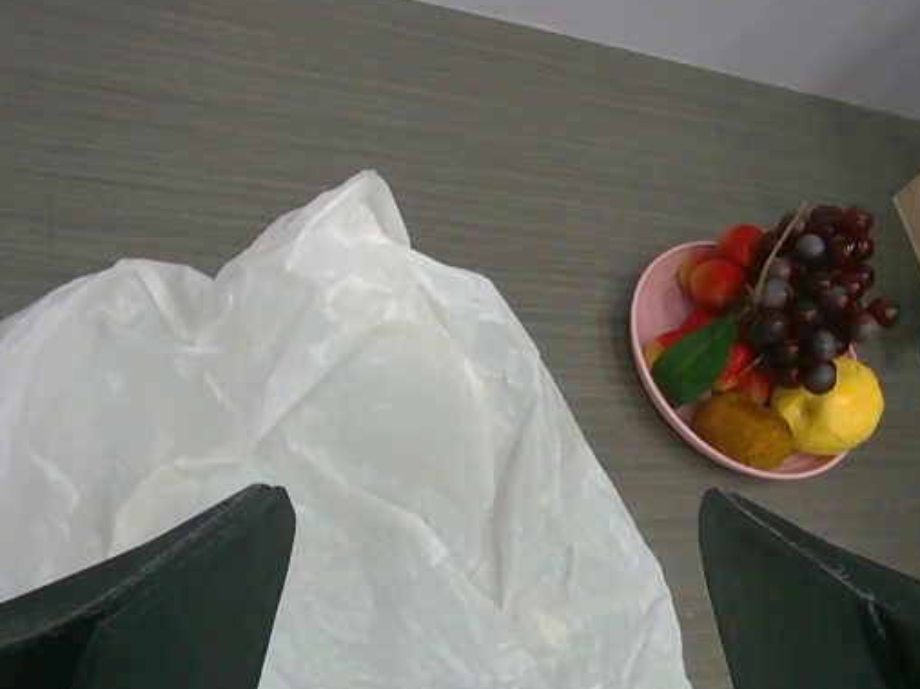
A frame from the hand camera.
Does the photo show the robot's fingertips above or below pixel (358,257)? Below.
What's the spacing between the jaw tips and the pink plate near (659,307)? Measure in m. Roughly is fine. 0.42 m.
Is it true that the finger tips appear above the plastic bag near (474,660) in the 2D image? Yes.
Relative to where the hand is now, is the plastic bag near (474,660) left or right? Left.
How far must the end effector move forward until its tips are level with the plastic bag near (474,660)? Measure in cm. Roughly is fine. 4 cm.
